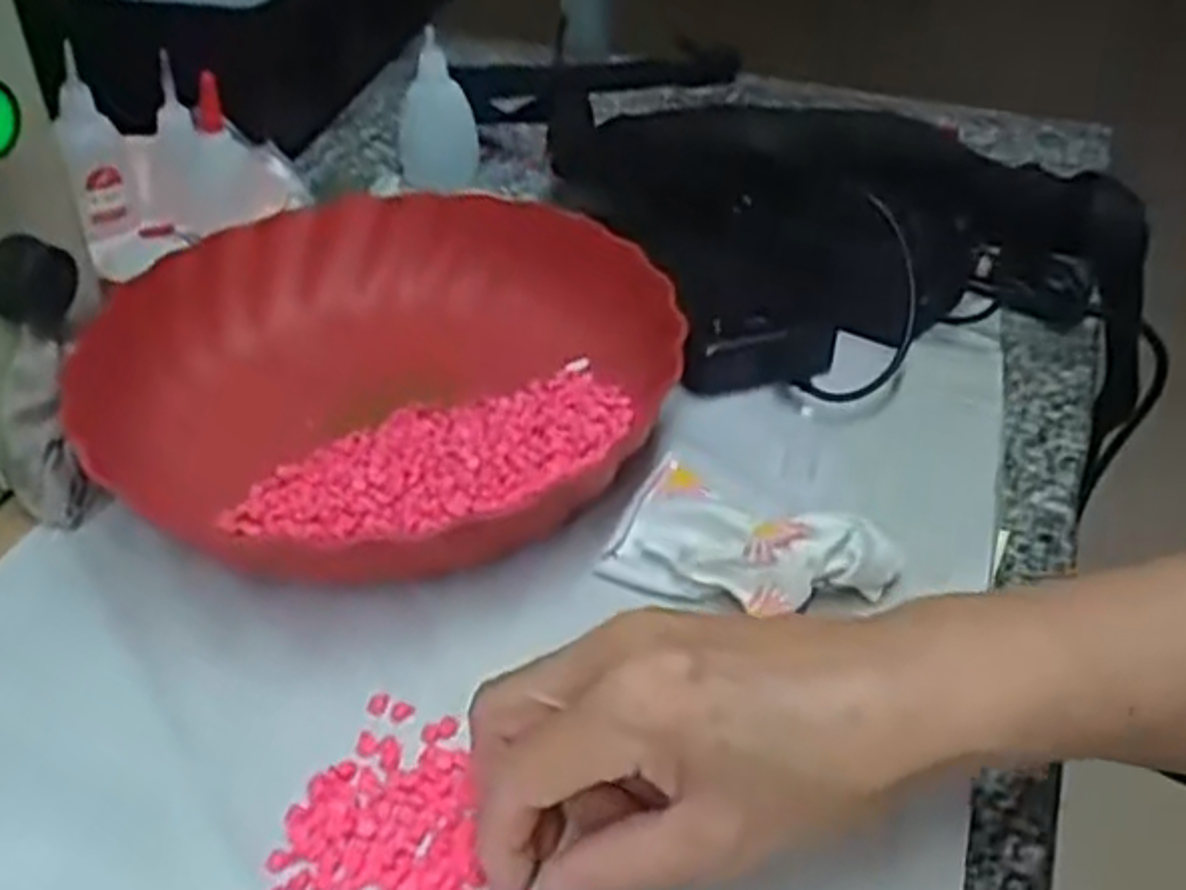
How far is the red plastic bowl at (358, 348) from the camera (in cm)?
48.6
